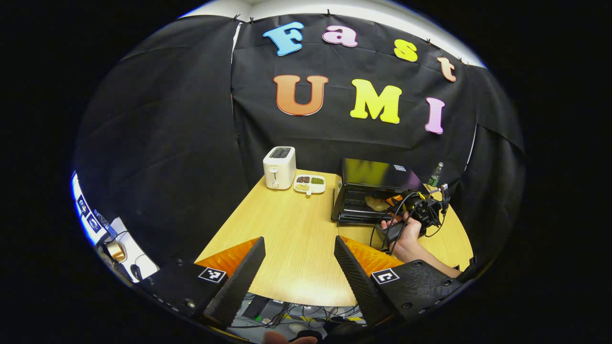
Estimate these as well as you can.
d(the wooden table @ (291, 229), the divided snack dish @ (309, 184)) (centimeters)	27.6
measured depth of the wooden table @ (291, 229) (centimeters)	47.5
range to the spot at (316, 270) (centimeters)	34.2
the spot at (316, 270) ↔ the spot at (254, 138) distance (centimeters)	81.9
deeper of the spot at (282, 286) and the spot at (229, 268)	spot at (282, 286)
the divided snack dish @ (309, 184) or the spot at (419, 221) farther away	divided snack dish @ (309, 184)
